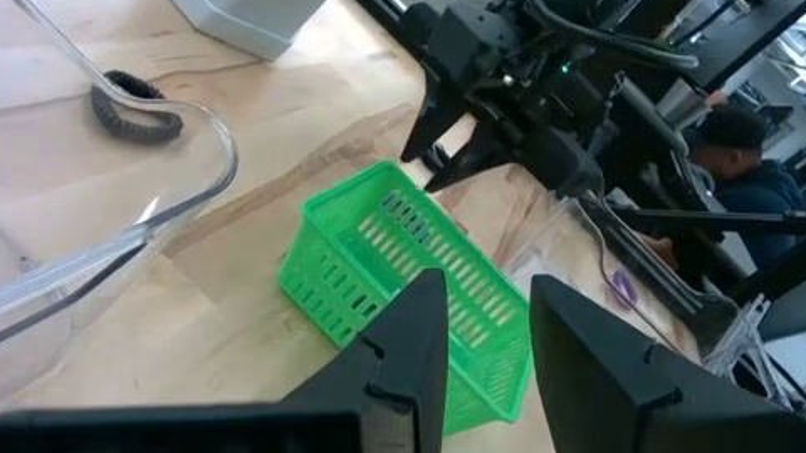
Operator: Side offset from my fingertips to the black spring keychain?
[A] left by 7.1 inches
[B] right by 7.1 inches
Robot: A
Operator: Suppose you drive the end effector forward by 4 inches. Would you still come up short of the black spring keychain?
[A] Yes
[B] No
Robot: A
